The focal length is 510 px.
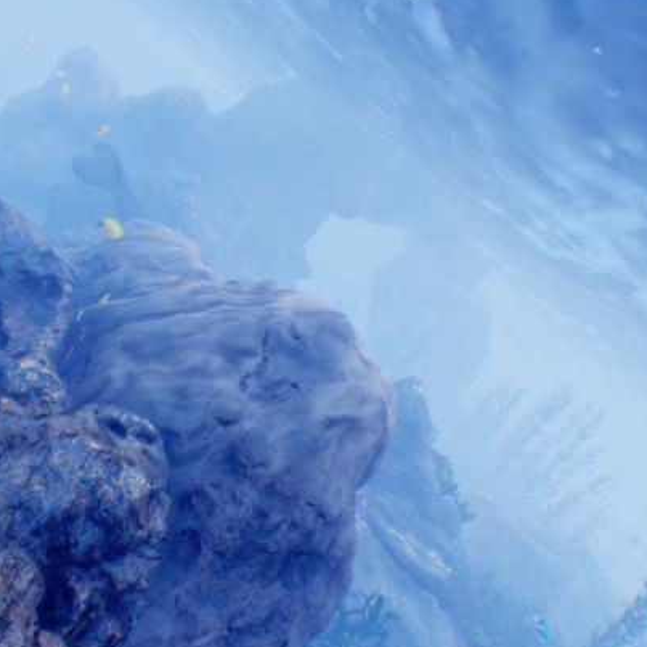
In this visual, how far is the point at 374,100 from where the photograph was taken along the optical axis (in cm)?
2316

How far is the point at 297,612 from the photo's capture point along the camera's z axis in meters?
6.21

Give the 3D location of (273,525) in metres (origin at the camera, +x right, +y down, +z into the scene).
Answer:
(-0.60, 2.26, 5.86)

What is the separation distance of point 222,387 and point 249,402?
0.41 metres

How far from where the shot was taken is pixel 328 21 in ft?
60.1

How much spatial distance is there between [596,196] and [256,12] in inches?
643

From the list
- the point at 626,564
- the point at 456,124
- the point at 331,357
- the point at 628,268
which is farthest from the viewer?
the point at 626,564

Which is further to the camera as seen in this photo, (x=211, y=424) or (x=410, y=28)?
(x=410, y=28)

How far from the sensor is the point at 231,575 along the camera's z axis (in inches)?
229

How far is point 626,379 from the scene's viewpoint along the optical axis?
48.1 meters

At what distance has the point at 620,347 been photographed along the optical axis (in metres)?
37.2

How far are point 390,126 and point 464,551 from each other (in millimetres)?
18861

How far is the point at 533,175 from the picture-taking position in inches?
756

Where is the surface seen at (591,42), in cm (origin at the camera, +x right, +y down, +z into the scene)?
(521, -560, 1078)

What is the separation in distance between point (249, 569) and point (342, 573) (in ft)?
5.04

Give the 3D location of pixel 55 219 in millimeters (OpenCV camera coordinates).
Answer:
(-11093, -4311, 19670)

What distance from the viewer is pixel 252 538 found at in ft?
19.0

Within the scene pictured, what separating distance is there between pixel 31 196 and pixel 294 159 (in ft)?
46.9

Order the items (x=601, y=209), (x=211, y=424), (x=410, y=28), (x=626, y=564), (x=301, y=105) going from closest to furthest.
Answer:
1. (x=211, y=424)
2. (x=410, y=28)
3. (x=601, y=209)
4. (x=301, y=105)
5. (x=626, y=564)

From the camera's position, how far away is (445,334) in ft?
132

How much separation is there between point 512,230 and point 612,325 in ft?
31.7

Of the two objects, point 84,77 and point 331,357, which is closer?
point 331,357

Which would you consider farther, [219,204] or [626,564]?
[626,564]
